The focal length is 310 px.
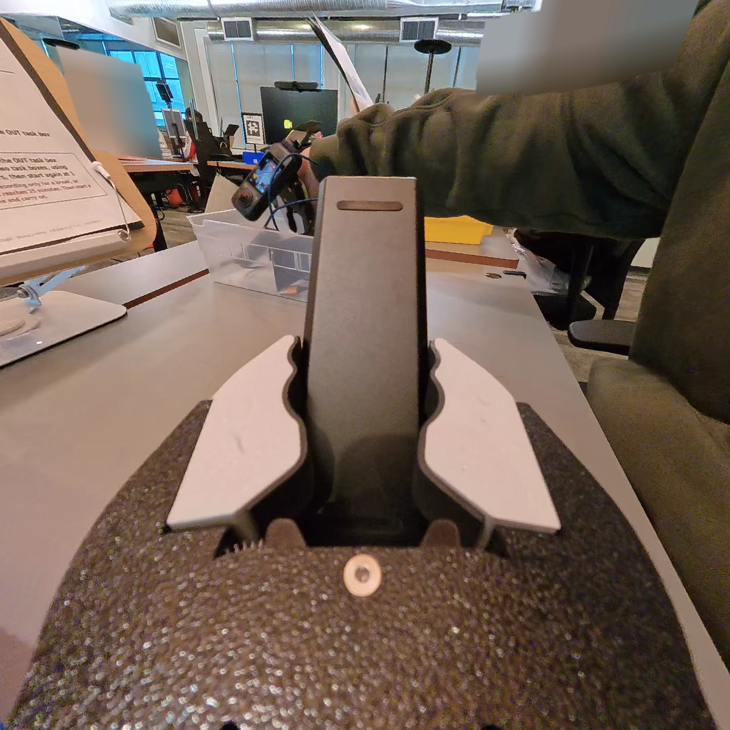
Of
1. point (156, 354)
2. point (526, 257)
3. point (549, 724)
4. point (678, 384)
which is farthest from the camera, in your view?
point (526, 257)

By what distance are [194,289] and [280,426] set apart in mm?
502

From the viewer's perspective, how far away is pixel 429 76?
11.330 feet

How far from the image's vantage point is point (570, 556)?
0.181 feet

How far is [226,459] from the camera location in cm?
7.2

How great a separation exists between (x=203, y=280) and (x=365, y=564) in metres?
0.58

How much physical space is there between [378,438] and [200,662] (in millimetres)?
74

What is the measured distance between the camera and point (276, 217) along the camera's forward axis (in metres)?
0.66

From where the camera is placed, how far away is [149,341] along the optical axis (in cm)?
36.0

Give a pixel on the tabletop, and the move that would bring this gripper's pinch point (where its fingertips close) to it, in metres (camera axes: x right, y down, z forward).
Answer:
(158, 375), offset (-0.208, 0.021, 0.167)

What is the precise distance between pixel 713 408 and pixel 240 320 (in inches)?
19.51

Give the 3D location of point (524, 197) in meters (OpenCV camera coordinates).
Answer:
(0.178, -0.187, 0.343)

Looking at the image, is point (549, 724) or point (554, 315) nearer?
point (549, 724)

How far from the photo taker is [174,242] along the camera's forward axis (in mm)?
3207

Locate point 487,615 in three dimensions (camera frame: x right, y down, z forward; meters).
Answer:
(0.018, 0.037, 0.045)

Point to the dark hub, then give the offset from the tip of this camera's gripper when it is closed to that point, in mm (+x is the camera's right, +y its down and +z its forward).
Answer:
(363, 316), offset (0, -9, -22)

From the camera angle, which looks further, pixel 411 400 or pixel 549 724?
pixel 411 400

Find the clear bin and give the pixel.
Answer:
[245,253]

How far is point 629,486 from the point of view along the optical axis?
0.23 metres

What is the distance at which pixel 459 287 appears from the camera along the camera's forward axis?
57.2 cm
